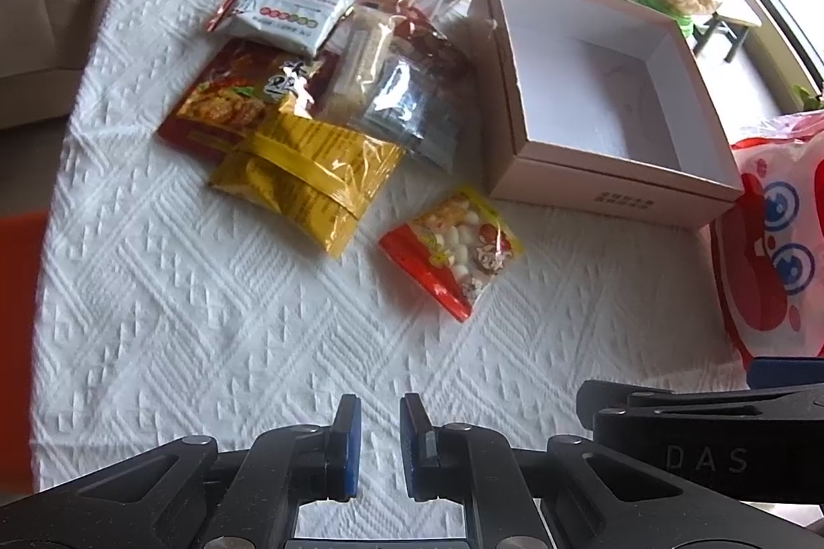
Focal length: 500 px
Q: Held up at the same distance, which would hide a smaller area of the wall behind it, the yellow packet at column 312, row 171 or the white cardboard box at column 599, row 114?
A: the yellow packet
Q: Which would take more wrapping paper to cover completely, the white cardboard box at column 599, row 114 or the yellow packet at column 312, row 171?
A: the white cardboard box
